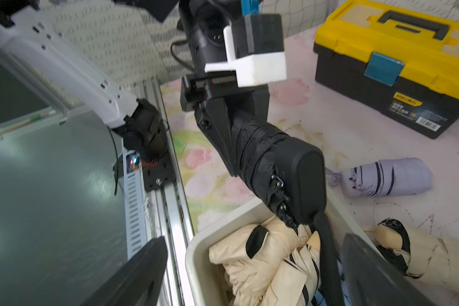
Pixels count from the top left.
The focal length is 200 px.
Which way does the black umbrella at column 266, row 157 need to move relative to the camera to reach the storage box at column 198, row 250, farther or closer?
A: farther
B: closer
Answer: A
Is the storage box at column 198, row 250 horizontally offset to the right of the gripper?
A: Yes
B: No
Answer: B
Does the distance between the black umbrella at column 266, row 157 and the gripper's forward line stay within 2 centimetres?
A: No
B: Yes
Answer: B
